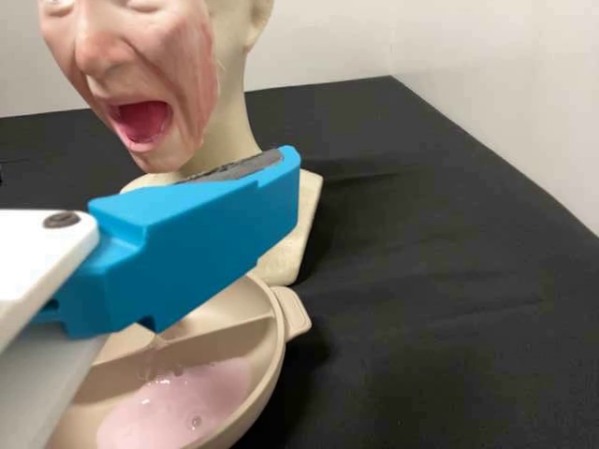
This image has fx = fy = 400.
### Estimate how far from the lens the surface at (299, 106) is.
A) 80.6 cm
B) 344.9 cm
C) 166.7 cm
A)

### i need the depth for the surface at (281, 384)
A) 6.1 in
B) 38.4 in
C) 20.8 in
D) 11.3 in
D)

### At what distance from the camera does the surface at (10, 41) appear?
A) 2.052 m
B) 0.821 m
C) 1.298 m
B)

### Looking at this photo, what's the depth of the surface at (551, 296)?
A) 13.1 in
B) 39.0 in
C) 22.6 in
A)

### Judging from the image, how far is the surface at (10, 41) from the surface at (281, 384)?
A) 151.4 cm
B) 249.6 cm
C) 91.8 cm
C)

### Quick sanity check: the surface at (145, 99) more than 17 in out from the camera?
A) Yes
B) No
B)

